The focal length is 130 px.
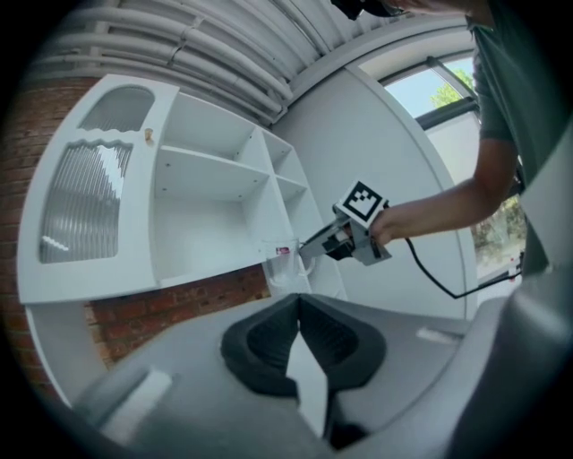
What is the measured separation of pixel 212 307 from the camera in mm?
462

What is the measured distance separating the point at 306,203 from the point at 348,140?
24.89 inches

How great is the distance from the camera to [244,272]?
0.632 m

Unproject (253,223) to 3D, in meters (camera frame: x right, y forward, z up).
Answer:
(-0.177, 0.610, 0.019)

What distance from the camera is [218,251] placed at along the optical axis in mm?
505

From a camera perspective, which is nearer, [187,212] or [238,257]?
[187,212]

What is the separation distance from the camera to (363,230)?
20.3 centimetres

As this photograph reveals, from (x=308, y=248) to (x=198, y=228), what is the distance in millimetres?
452

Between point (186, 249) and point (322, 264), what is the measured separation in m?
0.645

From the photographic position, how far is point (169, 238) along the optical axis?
0.375 metres

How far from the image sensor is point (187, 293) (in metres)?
0.410

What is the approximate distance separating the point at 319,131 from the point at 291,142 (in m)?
0.292

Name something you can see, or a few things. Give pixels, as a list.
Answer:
- cup (281,264)

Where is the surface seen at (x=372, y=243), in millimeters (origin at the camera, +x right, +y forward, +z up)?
(148, 227, -29)

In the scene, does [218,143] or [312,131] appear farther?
[312,131]

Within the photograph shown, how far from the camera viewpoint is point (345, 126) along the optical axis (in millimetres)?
881

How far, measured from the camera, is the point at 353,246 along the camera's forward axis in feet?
0.790

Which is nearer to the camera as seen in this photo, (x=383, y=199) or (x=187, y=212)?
(x=383, y=199)
